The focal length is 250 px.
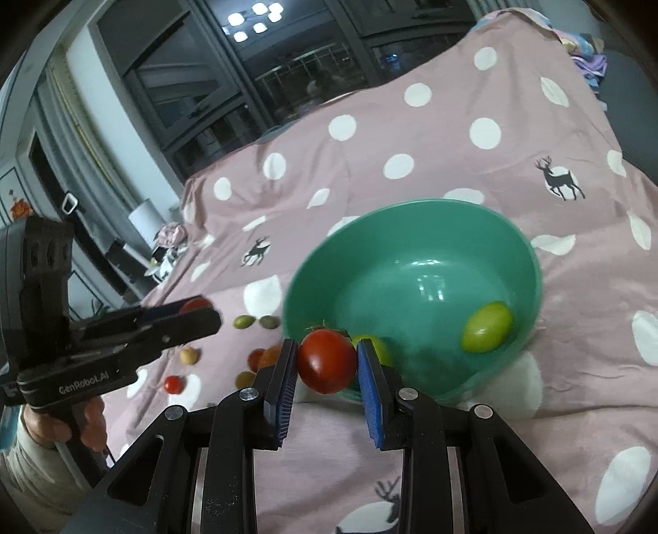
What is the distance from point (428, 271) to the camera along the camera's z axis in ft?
0.870

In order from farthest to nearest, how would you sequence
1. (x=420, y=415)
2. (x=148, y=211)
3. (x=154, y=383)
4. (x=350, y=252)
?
(x=148, y=211)
(x=154, y=383)
(x=350, y=252)
(x=420, y=415)

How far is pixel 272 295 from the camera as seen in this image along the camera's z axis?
352 millimetres

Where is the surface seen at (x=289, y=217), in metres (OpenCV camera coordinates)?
(-0.088, -0.149, 0.582)

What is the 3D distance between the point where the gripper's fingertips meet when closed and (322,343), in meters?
0.018

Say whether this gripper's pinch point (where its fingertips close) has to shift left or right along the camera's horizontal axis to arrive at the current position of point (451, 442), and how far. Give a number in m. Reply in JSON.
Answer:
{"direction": "right", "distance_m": 0.039}

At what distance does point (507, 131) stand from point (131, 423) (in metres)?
0.811

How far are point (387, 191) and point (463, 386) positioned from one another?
41.8cm

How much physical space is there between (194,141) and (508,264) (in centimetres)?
158.6

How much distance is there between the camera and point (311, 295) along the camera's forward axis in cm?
24.5

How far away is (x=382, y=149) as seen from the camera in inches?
19.81

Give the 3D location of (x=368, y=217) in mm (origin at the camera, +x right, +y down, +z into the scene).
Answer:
(44, -69, 264)

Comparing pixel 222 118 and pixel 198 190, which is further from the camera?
pixel 222 118

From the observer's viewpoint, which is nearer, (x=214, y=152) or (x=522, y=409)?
(x=522, y=409)

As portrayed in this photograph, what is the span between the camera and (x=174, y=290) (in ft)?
1.902

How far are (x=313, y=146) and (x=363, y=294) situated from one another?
1.495ft

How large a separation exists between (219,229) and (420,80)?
0.689 meters

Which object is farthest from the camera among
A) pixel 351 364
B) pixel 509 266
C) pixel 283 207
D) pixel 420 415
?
pixel 283 207

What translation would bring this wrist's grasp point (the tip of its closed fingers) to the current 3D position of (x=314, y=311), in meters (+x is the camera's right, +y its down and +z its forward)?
(-0.013, -0.007, 0.113)

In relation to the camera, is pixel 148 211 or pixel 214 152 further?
pixel 214 152

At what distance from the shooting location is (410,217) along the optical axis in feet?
0.838

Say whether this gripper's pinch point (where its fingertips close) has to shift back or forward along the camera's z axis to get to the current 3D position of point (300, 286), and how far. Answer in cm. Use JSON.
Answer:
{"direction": "forward", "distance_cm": 10.8}

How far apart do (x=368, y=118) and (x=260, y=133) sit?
86.6 cm

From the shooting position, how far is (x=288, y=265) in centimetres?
42.4

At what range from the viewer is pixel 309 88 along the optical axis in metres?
1.010

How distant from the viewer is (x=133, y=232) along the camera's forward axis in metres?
1.265

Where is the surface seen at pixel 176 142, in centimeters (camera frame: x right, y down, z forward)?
(-89.7, -82.4, 114.8)
